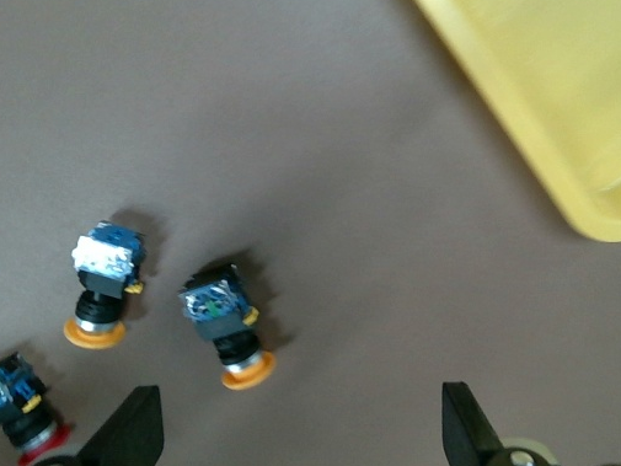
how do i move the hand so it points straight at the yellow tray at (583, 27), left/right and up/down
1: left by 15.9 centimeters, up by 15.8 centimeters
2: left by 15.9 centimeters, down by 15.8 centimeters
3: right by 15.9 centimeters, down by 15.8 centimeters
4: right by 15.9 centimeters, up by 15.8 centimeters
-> 4
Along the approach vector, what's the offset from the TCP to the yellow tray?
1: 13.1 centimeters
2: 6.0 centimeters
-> 1
